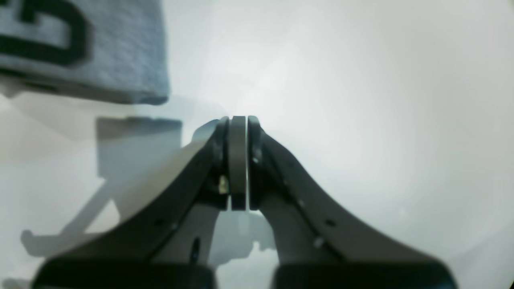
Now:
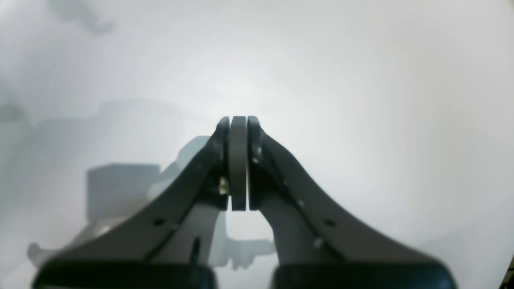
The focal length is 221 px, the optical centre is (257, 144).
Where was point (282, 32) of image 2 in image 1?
out of view
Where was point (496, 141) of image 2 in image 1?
out of view
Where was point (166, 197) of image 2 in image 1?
on the gripper
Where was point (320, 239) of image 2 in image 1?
on the gripper
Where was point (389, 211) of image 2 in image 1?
[427, 223]
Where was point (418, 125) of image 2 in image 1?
[481, 119]
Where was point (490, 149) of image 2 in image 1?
out of view
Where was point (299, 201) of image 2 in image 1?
on the gripper
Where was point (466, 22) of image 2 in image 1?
out of view
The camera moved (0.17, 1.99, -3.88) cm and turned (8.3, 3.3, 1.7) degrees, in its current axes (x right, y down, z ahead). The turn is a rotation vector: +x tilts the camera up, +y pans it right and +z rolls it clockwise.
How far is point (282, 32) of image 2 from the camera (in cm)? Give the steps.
In image 1: out of view, so can't triangulate
Estimated depth ≈ 16.5 cm
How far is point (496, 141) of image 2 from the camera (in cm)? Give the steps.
In image 1: out of view, so can't triangulate
Estimated depth ≈ 24.9 cm
